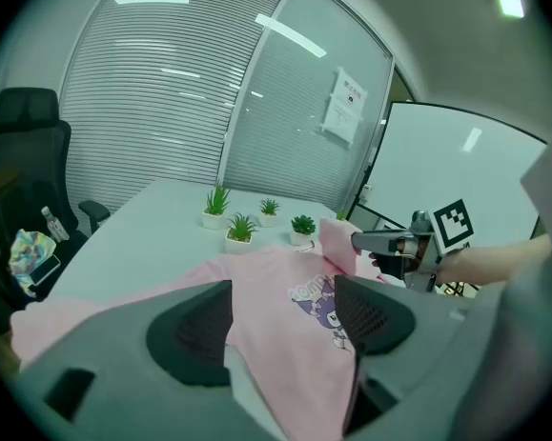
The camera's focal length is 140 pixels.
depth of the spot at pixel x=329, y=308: 0.239 metres
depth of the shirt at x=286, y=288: 0.258 metres
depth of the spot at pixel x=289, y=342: 0.168 metres
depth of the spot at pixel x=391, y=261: 0.209 metres
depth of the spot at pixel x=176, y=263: 0.236 metres
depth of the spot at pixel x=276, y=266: 0.300 metres
